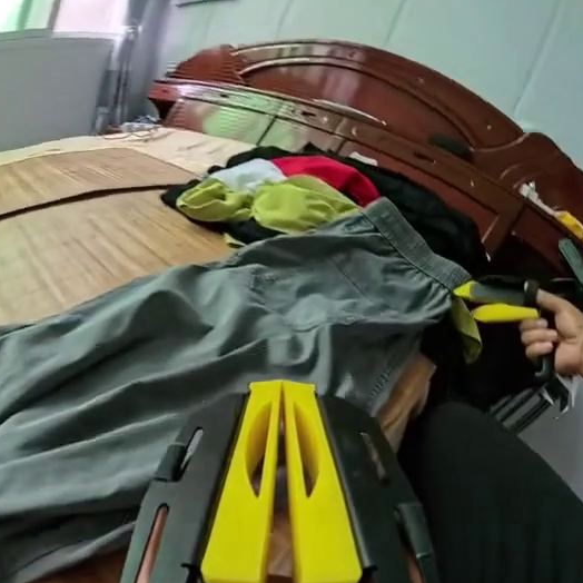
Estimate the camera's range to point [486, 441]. Around 12 inches.
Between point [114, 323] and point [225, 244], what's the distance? Around 14 inches.
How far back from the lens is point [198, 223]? Around 28 inches.
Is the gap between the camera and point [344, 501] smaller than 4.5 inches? Yes.
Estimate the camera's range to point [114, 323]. Around 12 inches.
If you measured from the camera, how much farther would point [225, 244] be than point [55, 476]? Around 19 inches.
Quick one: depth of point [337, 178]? Around 28 inches.
